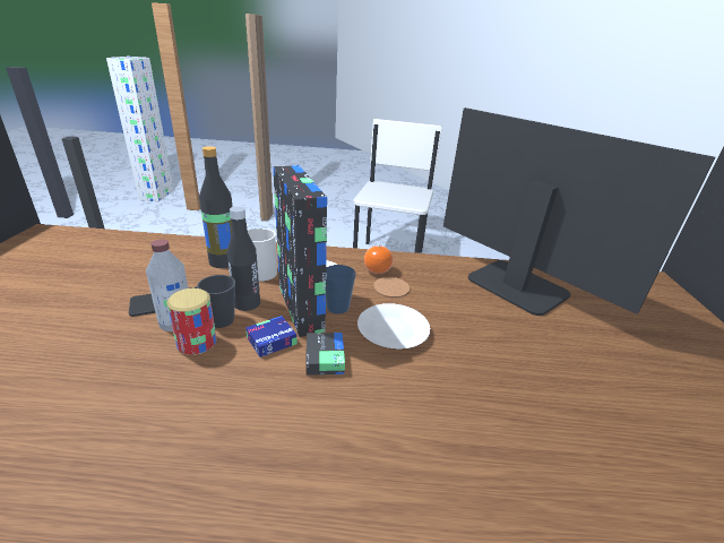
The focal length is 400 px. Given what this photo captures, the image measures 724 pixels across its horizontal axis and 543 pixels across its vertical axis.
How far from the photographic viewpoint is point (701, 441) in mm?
669

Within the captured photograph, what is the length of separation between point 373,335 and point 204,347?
335mm

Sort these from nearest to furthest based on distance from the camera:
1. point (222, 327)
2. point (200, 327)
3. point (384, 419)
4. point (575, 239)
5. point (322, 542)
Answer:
point (322, 542) → point (384, 419) → point (200, 327) → point (222, 327) → point (575, 239)

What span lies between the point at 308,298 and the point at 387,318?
0.665ft

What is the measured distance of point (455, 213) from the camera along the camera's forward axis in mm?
1148

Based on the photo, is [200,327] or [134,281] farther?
[134,281]

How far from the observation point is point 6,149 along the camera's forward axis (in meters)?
1.101

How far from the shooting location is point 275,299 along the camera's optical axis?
0.952 metres

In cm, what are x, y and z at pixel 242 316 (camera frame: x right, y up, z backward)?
(-26.2, -9.8, -88.9)

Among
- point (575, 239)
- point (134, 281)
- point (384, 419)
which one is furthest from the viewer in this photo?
point (134, 281)

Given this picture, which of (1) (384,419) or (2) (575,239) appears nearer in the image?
(1) (384,419)

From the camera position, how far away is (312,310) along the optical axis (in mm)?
816

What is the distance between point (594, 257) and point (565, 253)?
6.4 cm

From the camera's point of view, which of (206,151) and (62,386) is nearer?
(62,386)

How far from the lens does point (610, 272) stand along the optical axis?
871 mm

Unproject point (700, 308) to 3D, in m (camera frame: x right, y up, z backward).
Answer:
(0.859, -0.093, -1.026)

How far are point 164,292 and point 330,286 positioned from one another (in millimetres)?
328

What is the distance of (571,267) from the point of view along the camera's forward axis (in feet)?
3.061

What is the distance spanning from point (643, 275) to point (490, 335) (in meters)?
0.326

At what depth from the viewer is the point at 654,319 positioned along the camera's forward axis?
97.0 centimetres

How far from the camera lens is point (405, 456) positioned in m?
0.614

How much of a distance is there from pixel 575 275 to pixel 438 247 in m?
2.002

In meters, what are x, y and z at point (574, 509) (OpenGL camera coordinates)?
(0.293, -0.329, -0.558)
